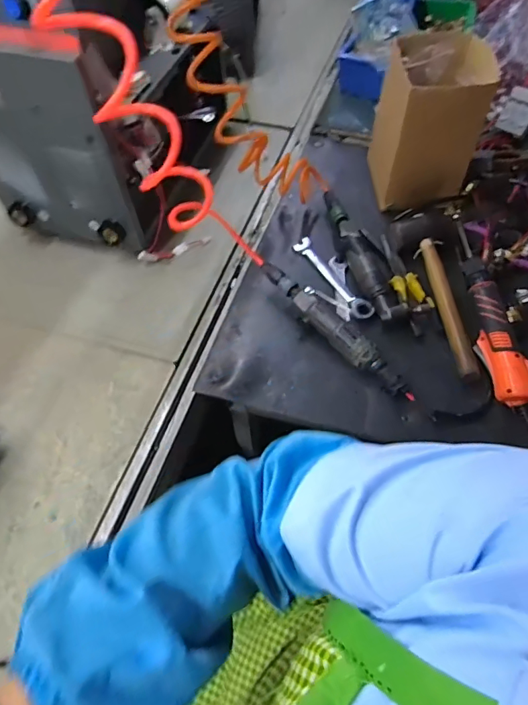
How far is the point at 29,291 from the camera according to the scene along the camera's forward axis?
2.448 feet

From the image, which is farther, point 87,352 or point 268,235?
point 268,235

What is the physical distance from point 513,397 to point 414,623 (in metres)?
0.428

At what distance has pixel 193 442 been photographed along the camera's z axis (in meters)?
0.665

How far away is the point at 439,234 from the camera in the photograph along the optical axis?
28.57 inches

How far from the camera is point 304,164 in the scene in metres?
0.798

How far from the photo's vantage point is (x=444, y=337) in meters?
0.643

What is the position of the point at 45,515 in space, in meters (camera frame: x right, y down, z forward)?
(-0.260, 0.195, 0.562)

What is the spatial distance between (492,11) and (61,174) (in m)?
1.047

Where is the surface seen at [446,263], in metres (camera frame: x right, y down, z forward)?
(0.287, -0.139, 0.709)

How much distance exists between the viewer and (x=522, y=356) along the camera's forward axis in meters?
0.577

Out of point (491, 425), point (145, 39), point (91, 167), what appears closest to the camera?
point (491, 425)

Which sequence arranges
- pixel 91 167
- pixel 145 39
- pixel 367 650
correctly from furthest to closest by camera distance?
pixel 145 39 → pixel 91 167 → pixel 367 650

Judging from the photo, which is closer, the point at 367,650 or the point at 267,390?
the point at 367,650

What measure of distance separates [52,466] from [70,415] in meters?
0.066

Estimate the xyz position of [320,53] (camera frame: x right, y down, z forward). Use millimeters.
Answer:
(159, -837, 1285)

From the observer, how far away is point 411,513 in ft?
0.781

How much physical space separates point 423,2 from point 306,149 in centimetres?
55.8

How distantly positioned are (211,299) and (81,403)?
0.237 meters

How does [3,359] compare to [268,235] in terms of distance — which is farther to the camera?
[268,235]

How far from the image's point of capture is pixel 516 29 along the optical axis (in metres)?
0.953

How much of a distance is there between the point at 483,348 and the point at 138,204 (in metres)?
0.560

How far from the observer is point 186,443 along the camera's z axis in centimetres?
66.0
